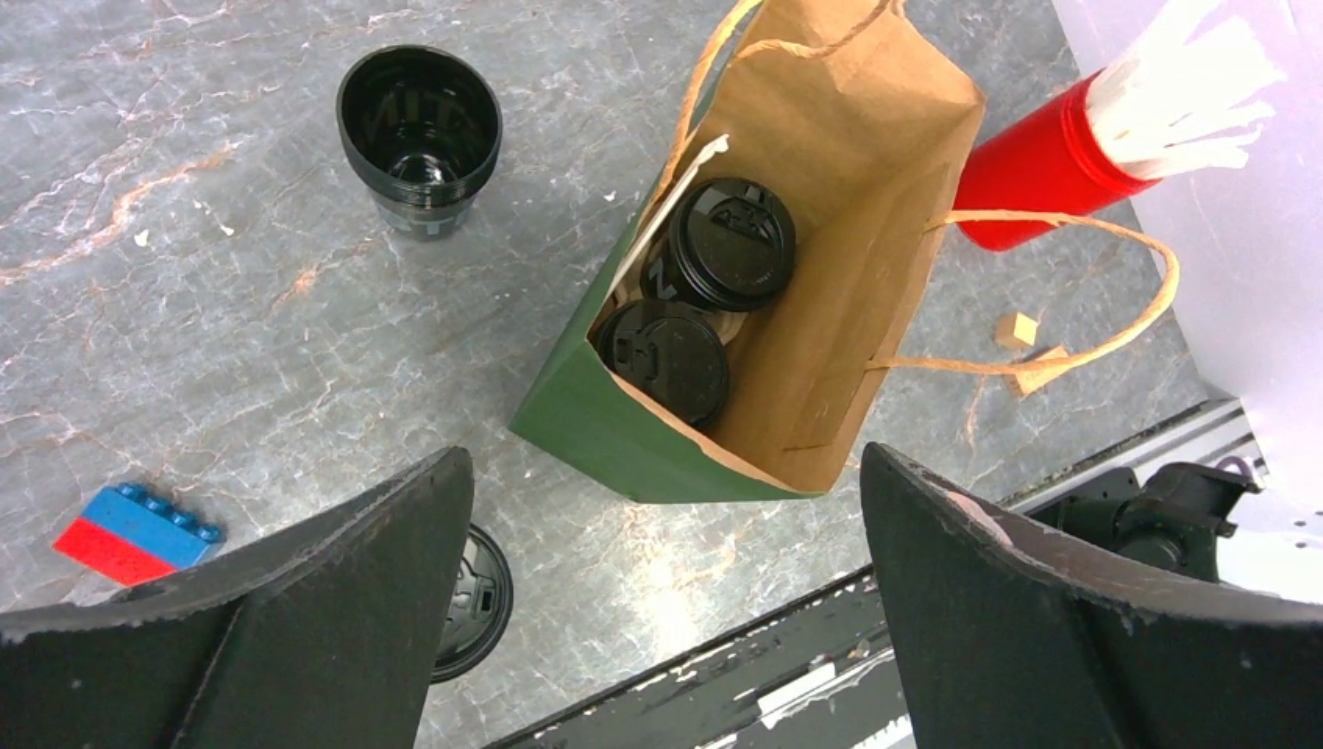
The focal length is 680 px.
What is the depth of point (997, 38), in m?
0.73
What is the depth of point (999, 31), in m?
0.73
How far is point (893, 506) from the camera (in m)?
0.12
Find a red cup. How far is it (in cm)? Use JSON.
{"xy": [1039, 170], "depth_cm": 56.7}
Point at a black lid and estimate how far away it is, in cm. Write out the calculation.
Pixel: (732, 227)
Edges: (734, 178), (734, 309)
Span in the image = 309 - 178 = 131 px
True span ≈ 8.4 cm
Distance from the camera = focal length · true span / span in the image = 680 · 8.4 / 131 = 43.6 cm
